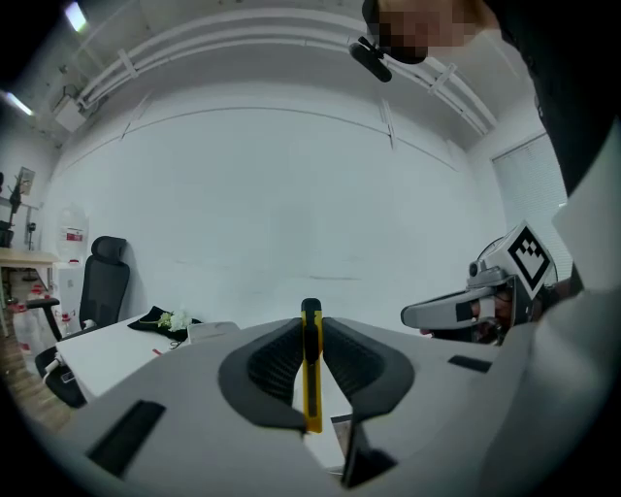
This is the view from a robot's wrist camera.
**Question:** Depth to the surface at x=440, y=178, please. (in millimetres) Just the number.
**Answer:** 953

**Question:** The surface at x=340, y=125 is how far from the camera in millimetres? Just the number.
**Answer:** 836

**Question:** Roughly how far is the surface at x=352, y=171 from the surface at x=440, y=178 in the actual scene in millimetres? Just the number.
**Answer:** 890

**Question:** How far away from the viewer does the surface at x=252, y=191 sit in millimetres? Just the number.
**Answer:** 710

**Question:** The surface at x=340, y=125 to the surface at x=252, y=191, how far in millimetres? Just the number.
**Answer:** 767

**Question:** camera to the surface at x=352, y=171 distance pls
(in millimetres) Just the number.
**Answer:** 809

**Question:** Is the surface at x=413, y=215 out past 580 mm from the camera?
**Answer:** yep

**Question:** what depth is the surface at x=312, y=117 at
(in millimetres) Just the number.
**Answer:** 811

